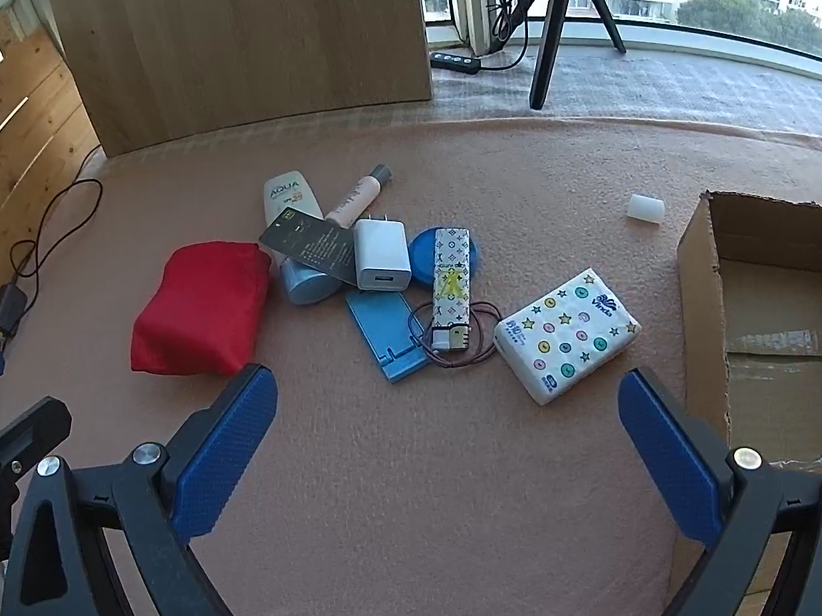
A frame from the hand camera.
How wide must the gripper open to fit around the white charger @ (382, 260)? Spell it out.
Answer:
four centimetres
How long is the white charger @ (382, 260), measured along its longest visible side? Spell it out.
Answer:
five centimetres
I want to know how far the white charger @ (382, 260) is from the patterned lighter @ (452, 242). Spell it out.
Answer:
five centimetres
